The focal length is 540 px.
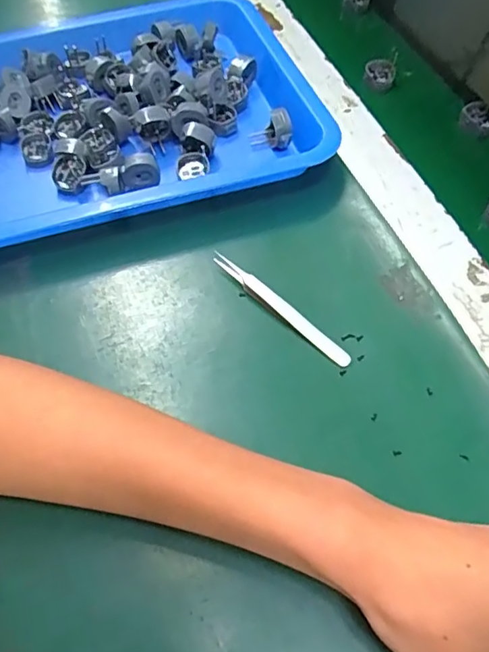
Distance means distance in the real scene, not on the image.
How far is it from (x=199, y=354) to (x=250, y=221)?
0.120m

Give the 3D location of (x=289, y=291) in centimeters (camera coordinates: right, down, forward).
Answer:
(2.9, -2.3, 36.5)

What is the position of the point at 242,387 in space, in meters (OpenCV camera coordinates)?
(-0.002, 0.037, 0.323)

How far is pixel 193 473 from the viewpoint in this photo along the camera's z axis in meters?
0.235

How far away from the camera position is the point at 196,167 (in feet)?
1.352

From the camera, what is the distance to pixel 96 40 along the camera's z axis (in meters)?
0.499

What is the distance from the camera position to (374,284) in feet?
1.183

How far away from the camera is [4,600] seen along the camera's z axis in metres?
0.252

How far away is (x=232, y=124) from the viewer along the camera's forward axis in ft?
1.474

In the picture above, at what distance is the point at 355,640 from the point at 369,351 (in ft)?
0.513

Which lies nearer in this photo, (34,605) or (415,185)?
(34,605)

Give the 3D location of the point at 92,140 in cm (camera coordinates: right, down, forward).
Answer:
(-12.1, -14.8, 42.3)

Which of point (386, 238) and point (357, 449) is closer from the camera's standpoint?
point (357, 449)

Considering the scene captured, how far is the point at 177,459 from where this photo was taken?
239 millimetres

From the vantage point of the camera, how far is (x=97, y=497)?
0.248 metres

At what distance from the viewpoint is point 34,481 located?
0.809 ft

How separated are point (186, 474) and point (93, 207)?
0.206 m

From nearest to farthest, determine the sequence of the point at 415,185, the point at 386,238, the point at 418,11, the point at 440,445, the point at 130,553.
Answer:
1. the point at 130,553
2. the point at 440,445
3. the point at 386,238
4. the point at 415,185
5. the point at 418,11

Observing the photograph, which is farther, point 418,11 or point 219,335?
point 418,11

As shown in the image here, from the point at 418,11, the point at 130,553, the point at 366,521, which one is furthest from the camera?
the point at 418,11

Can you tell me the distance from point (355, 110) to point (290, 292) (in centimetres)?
20.7

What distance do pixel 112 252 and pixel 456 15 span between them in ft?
3.981

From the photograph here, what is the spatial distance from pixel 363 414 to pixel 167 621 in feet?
0.496
